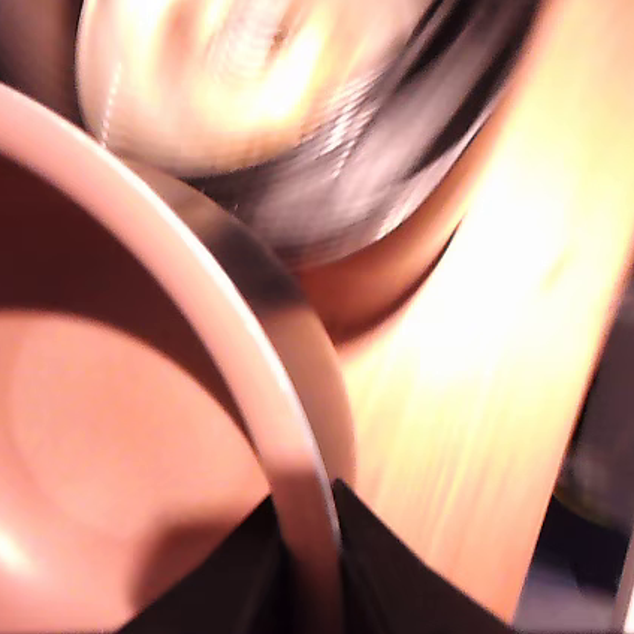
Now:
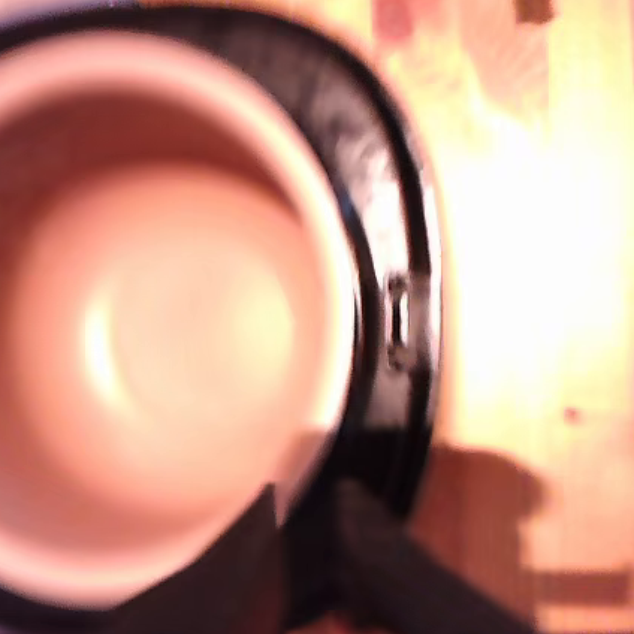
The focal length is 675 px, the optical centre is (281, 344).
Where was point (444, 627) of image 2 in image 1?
on the gripper
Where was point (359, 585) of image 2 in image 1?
on the gripper
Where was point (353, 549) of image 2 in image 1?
on the gripper
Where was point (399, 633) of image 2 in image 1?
on the gripper
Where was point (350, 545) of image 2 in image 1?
on the gripper
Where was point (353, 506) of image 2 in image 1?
on the gripper
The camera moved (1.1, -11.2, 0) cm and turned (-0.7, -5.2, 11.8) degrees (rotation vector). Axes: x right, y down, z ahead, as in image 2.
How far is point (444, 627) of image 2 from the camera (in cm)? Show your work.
In image 1: it moves with the camera, so can't triangulate
Estimated depth: about 7.9 cm
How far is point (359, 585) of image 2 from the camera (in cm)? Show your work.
In image 1: it moves with the camera, so can't triangulate
Estimated depth: about 10.4 cm
